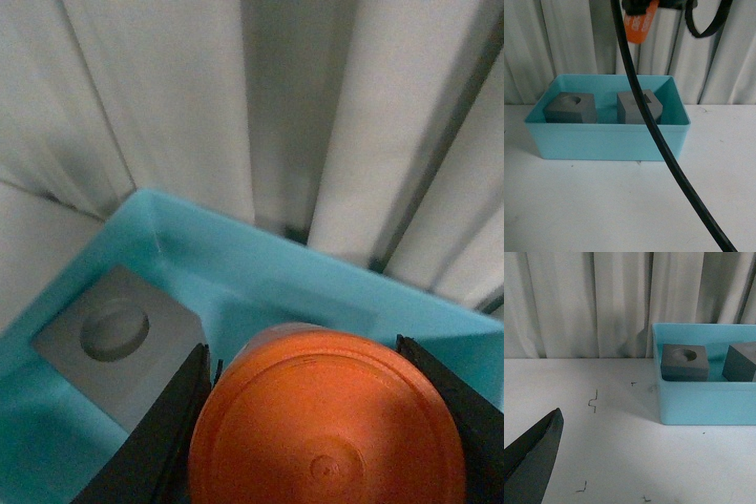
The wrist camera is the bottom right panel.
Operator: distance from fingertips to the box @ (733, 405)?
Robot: Approximately 34.6 cm
